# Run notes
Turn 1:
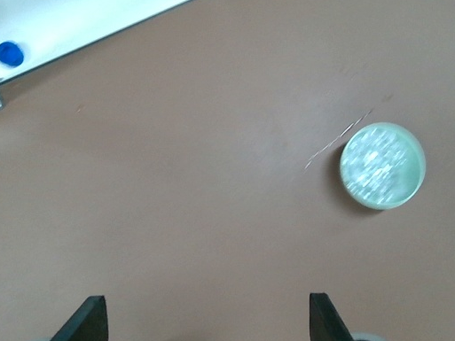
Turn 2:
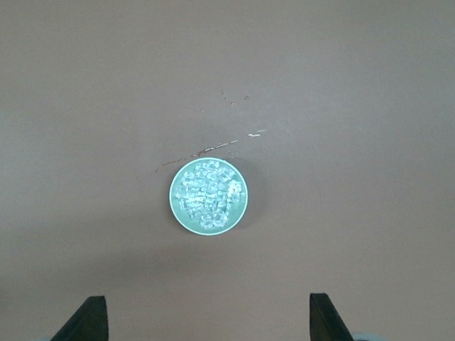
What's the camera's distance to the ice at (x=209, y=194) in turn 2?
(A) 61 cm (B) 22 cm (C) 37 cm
A
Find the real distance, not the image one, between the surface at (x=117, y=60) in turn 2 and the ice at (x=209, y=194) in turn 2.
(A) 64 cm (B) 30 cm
B
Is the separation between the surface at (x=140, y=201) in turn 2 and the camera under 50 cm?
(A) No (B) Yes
A
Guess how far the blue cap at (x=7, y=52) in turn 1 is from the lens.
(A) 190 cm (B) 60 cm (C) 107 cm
B
